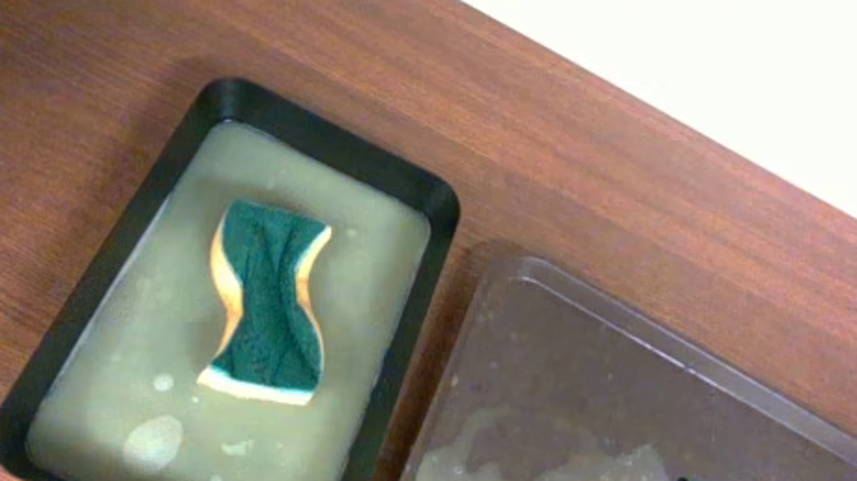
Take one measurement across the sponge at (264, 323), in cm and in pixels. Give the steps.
Physical size ≈ 11.7 cm
Edge pixels: (258, 399), (275, 207)
Apparent size = √((275 − 258)² + (399 − 207)²) = 193 px
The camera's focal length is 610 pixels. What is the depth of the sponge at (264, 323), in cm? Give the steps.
Distance from the camera = focal length × physical size / apparent size = 610 × 11.7 / 193 = 37.0 cm
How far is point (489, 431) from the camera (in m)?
0.41
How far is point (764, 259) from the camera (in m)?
0.55
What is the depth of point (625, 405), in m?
0.45
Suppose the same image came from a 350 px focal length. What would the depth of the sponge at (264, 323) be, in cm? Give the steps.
Distance from the camera = focal length × physical size / apparent size = 350 × 11.7 / 193 = 21.2 cm
